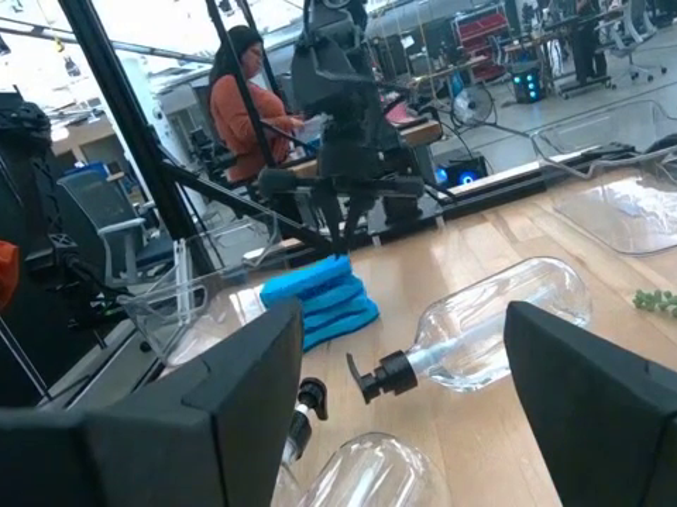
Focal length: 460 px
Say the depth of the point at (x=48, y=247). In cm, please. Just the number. 86.0
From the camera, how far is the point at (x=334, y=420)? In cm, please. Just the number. 39.0
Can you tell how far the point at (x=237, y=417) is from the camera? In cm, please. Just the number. 6.5
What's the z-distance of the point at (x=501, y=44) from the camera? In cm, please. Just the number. 416.8
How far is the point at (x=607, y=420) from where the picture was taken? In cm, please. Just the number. 6.8
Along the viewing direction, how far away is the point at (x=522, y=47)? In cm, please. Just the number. 422.3
